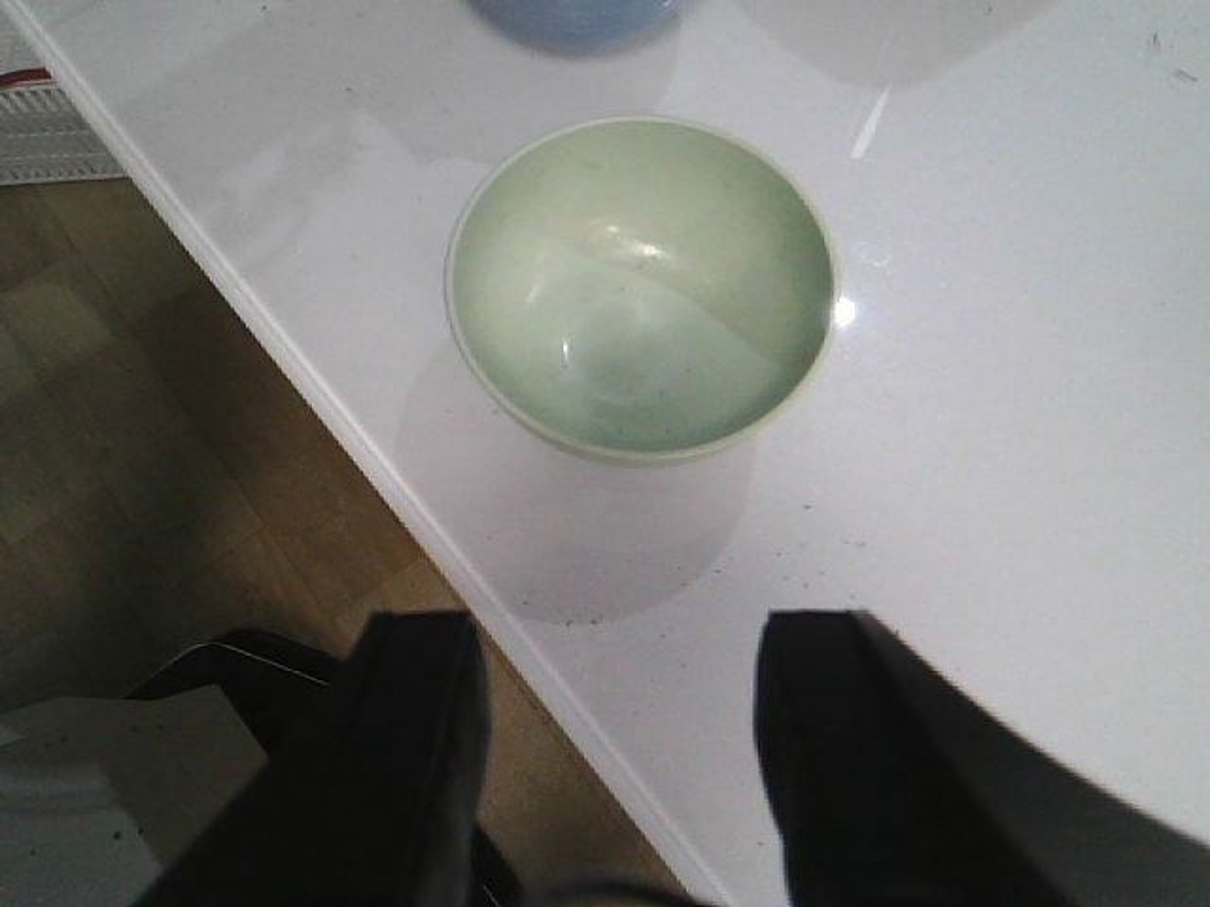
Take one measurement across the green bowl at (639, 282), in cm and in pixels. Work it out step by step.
Real size ≈ 12.6 cm
Opposite edges: (503, 165), (775, 409)
Size in pixels = √((775 − 503)² + (409 − 165)²) = 365 px
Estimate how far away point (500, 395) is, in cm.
29.8
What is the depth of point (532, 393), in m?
0.341
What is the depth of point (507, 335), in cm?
34.2
